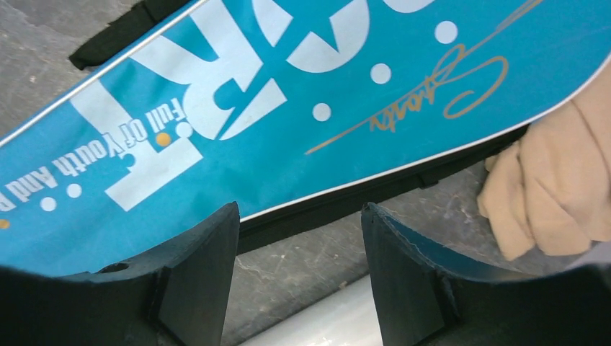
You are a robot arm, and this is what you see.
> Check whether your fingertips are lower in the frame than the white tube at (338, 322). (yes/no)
No
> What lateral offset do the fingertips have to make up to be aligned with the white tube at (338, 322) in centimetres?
right by 3
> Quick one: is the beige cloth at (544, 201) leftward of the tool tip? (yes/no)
No
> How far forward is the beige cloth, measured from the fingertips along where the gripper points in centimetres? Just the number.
8
